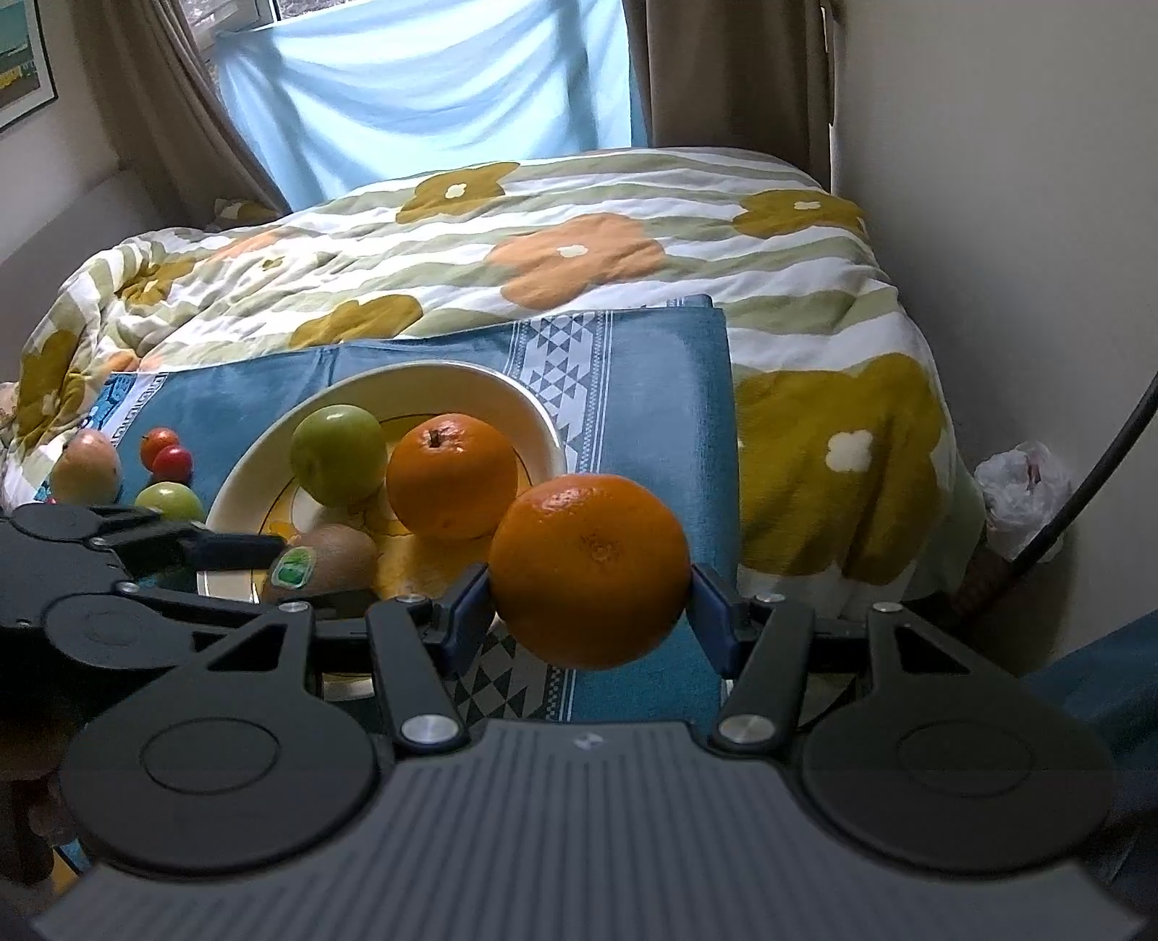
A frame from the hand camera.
<question>Would the large orange at (588, 563) make it through a 0.8 in-wide passage?
(A) Yes
(B) No</question>
<answer>B</answer>
<question>Which would the camera see as farther away: the large orange at (588, 563) or the blue cloth at (363, 93)?
(A) the blue cloth
(B) the large orange</question>
<answer>A</answer>
<question>How far is it from the large orange at (588, 563) over to the green apple at (339, 442)?
(A) 6.9 in
(B) 3.2 in</question>
<answer>A</answer>
